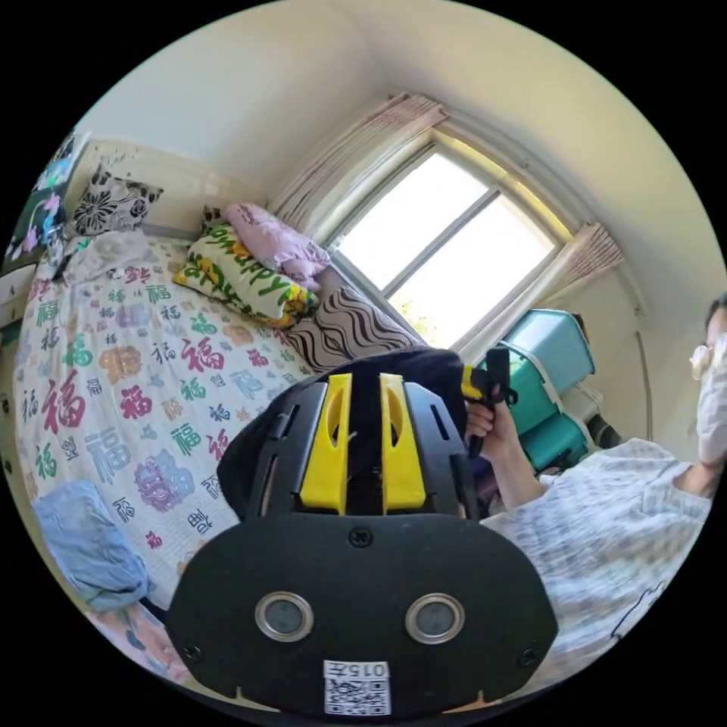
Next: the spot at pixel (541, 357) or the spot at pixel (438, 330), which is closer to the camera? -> The spot at pixel (541, 357) is nearer the lens.
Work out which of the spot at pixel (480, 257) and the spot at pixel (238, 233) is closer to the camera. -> The spot at pixel (238, 233).
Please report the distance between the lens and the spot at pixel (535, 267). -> Close to 126 cm.
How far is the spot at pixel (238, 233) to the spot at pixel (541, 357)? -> They're about 187 cm apart.
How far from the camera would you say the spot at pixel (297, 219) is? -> The spot at pixel (297, 219) sits about 139 cm away.
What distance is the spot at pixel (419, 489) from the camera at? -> Depth: 6 cm.
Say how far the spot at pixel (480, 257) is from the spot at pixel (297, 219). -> That's roughly 149 cm.
